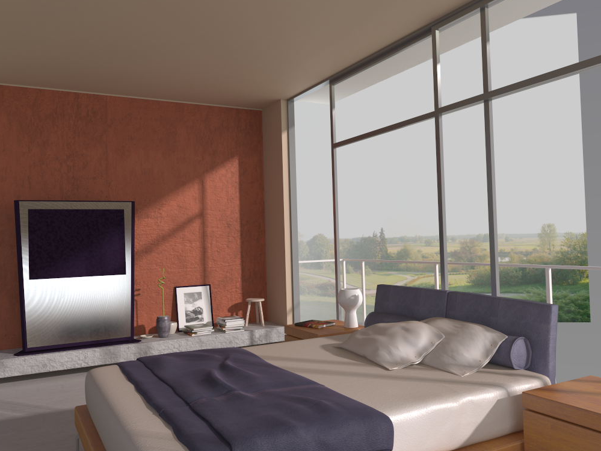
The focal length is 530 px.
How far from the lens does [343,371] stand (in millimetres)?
3163

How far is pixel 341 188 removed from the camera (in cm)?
2366

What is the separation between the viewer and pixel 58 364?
547 cm

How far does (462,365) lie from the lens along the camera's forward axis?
3089 millimetres

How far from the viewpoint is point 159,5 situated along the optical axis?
13.2 feet

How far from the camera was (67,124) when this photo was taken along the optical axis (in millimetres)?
6127

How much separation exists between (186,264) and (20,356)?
211cm

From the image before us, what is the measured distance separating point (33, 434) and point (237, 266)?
11.5 feet

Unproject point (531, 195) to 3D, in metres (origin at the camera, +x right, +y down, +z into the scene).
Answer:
(9.60, -1.23, 22.15)

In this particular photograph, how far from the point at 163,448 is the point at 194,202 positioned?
16.2 ft

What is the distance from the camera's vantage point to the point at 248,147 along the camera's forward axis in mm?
7201

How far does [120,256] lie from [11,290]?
120cm

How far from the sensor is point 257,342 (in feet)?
21.4

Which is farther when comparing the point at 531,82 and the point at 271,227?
the point at 271,227

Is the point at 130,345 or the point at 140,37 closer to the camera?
the point at 140,37

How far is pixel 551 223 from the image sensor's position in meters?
22.0

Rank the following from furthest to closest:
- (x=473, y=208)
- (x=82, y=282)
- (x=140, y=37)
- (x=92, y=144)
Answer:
(x=473, y=208) > (x=92, y=144) > (x=82, y=282) > (x=140, y=37)

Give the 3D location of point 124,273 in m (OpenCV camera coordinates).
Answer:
(-1.96, 0.54, 5.94)

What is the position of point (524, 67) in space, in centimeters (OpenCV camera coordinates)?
(940, -663, 2231)

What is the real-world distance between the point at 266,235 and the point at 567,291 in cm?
1866

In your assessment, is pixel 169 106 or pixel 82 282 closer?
pixel 82 282

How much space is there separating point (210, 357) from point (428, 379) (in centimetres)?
139

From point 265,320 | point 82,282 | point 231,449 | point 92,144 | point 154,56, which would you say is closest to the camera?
point 231,449
